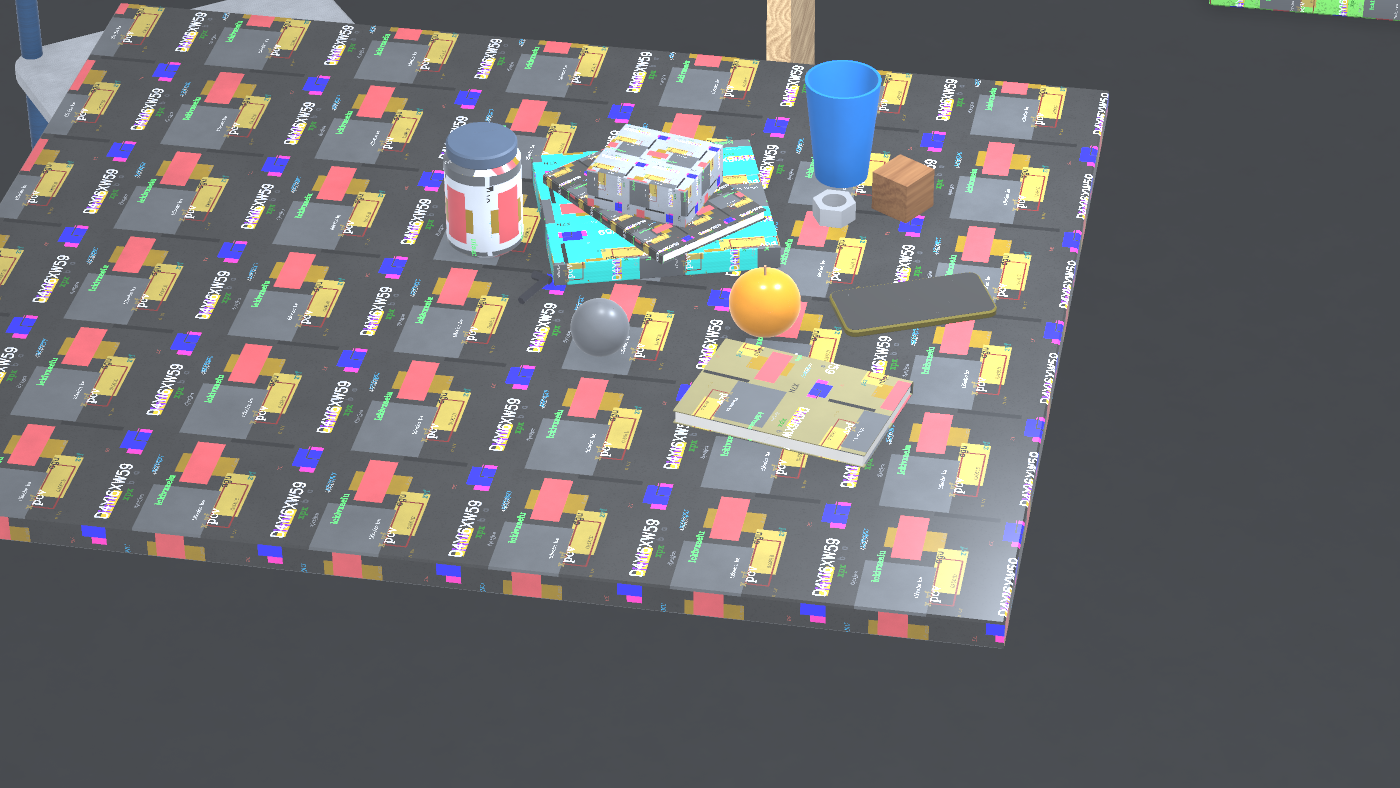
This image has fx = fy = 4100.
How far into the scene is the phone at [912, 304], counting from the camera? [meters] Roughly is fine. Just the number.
4.0
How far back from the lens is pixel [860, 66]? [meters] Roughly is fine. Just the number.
4.2
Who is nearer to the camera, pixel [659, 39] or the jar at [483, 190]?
jar at [483, 190]
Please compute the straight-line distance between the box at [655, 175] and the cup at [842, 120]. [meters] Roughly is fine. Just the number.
0.2
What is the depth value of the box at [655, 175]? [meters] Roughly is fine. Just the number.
4.1
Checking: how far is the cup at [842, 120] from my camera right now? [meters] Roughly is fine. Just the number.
4.1
